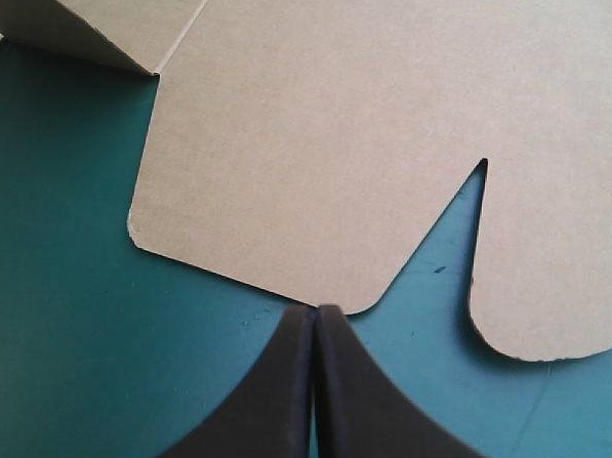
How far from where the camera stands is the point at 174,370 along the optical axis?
0.213 m

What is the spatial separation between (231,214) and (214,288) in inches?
1.34

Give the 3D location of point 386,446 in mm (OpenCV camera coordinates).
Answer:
(10, 28, 67)

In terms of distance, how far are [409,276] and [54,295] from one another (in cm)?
15.6

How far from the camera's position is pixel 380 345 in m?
0.204

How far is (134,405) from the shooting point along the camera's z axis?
20.8cm

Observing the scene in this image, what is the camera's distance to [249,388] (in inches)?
3.30

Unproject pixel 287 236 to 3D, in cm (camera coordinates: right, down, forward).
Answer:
(-0.8, 0.3, 22.4)

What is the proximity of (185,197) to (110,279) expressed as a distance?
50mm

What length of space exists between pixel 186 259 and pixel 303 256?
5.3cm

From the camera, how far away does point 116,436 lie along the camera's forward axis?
0.203 meters

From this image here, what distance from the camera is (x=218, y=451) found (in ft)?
0.216

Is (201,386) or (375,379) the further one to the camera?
(201,386)

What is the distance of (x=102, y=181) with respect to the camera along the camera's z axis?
0.252 metres

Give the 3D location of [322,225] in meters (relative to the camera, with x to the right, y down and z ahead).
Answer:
(0.007, -0.001, 0.222)

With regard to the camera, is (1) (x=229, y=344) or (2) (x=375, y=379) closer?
(2) (x=375, y=379)

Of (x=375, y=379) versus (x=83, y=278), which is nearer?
(x=375, y=379)

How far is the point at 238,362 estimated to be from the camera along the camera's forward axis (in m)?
0.214

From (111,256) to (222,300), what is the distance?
5.8 centimetres

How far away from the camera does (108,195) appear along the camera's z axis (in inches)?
9.79

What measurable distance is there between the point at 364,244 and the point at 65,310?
134 millimetres
